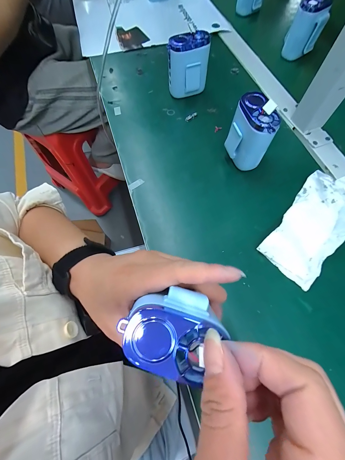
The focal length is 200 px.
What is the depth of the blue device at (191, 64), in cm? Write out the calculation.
Opposite edges: (188, 32), (190, 96)
True size ≈ 11.0 cm
Size in the image = √((190 - 188)² + (96 - 32)²) = 64 px
Distance = focal length · true size / size in the image = 200 · 11.0 / 64 = 34.4 cm
